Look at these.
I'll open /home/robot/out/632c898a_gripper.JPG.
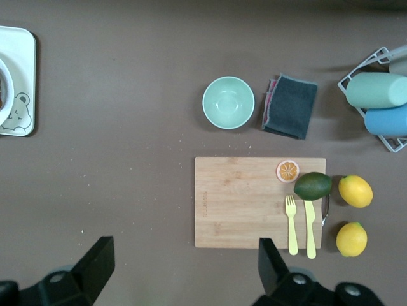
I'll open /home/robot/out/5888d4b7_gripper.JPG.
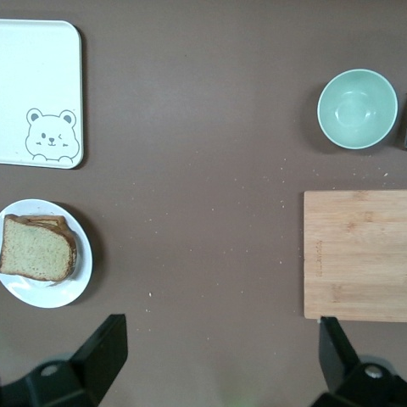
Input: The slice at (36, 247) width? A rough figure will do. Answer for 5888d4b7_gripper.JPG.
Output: approx. 6 inches
